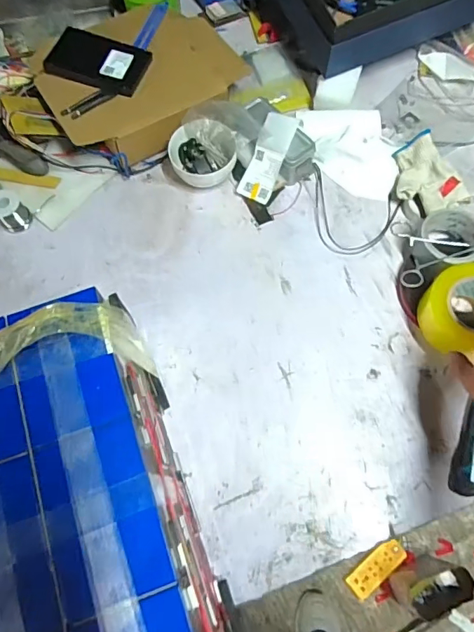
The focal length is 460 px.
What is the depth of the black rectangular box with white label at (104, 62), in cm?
80.3
